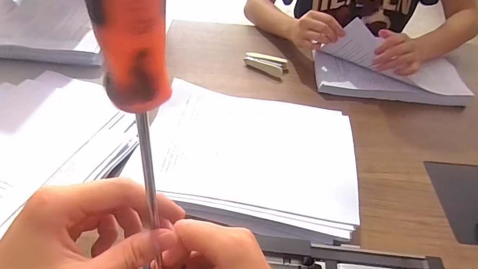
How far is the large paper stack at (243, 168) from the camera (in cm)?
51.1
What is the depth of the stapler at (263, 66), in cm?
72.2
